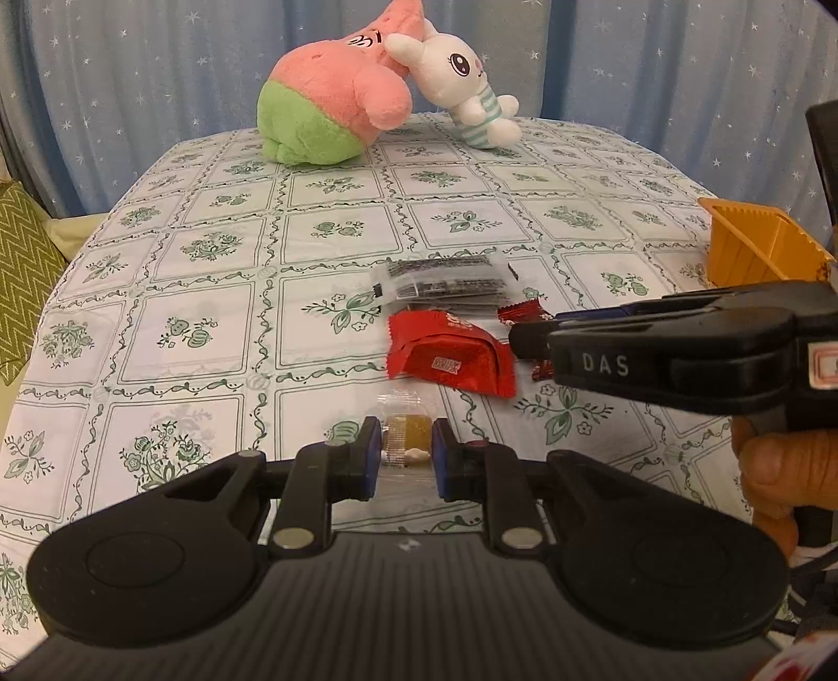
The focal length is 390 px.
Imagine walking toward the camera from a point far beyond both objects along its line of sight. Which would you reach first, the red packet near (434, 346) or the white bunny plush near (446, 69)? The white bunny plush.
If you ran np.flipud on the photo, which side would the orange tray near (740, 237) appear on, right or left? Right.
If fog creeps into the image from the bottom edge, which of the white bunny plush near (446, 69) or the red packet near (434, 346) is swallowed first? The red packet.
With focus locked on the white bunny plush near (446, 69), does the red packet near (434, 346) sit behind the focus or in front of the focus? In front of the focus.
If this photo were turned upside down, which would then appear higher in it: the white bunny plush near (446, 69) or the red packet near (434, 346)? The red packet.
